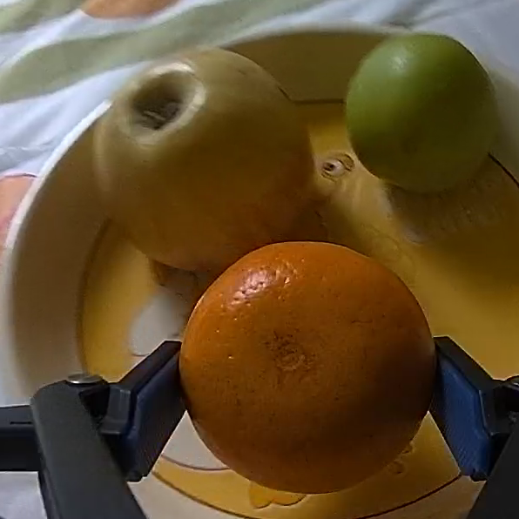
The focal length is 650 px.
estimated depth of the green apple at (422,108): 0.202 metres
the green apple at (422,108) grasp width: 0.051 metres
